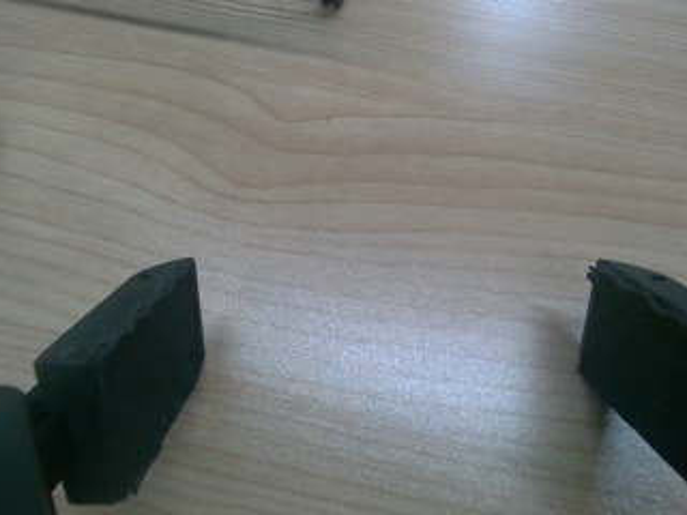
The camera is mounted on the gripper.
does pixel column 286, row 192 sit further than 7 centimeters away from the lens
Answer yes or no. Yes.
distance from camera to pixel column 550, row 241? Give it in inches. ~4.5 inches.
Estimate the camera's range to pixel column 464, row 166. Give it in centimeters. ~12.6 centimeters.
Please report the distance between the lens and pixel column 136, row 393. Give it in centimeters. ~6.7 centimeters.
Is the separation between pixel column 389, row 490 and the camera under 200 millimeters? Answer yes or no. Yes.
